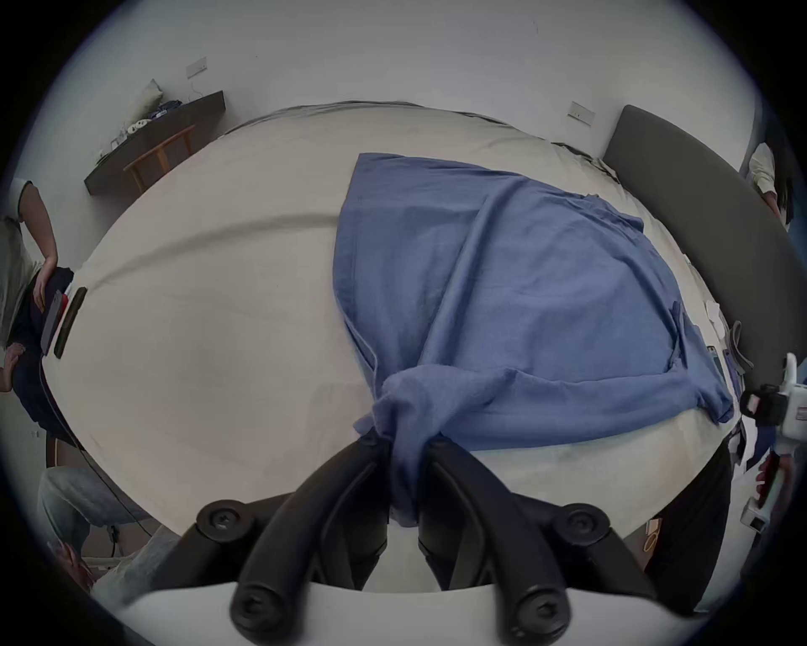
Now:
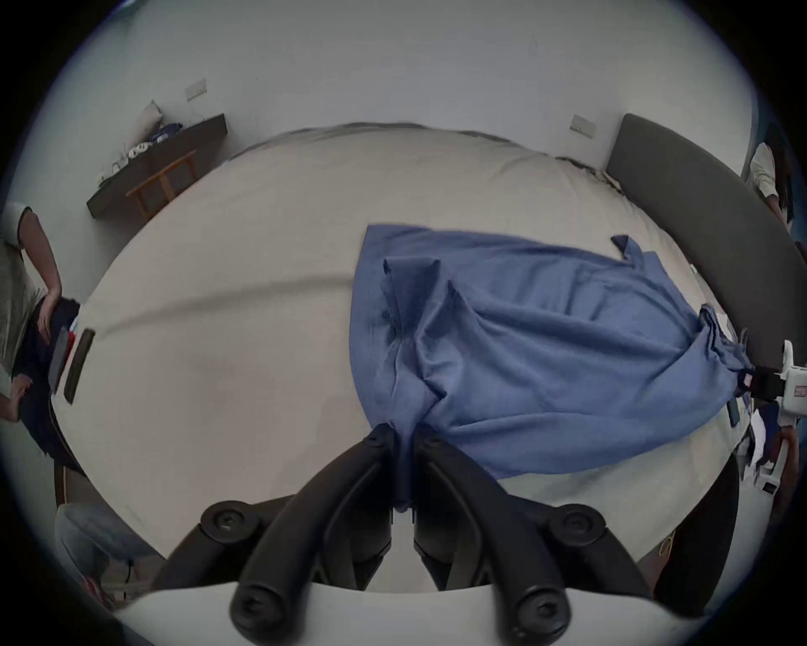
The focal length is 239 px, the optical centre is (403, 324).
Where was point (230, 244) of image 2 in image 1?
[223, 196]
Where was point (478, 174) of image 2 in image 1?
[467, 145]
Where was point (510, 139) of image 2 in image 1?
[506, 122]
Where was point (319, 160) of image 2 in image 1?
[313, 129]
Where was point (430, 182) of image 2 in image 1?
[418, 148]
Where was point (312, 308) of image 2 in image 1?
[294, 237]
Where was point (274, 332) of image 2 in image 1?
[256, 257]
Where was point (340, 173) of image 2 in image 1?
[332, 139]
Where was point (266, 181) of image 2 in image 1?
[261, 147]
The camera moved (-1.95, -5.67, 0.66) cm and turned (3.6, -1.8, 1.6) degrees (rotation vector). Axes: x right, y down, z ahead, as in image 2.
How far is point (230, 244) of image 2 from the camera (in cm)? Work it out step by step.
Same point in image 1: (223, 196)
Lens distortion: too large to triangulate
Estimated depth ≈ 28.7 cm
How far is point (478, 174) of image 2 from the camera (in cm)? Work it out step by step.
Same point in image 1: (467, 145)
Lens distortion: too large to triangulate
Estimated depth ≈ 48.9 cm
